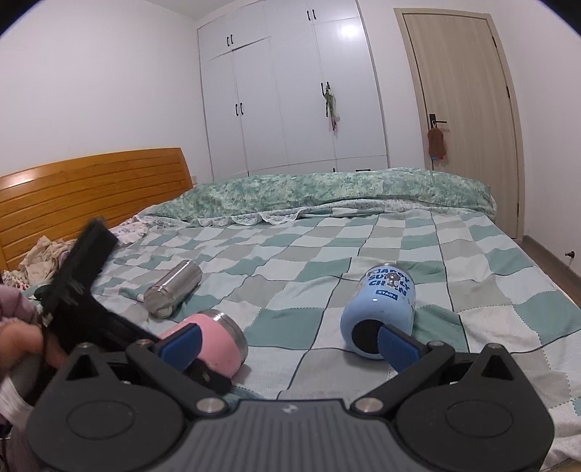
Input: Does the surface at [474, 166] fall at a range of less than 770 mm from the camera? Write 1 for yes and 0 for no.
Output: 0
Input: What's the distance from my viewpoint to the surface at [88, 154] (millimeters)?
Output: 1365 mm.
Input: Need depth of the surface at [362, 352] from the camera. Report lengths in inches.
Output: 11.3 in.
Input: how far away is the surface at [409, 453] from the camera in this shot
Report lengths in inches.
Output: 1.6 in.
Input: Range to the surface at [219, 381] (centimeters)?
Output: 20.5 cm.
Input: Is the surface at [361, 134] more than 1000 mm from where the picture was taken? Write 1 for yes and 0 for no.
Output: 1
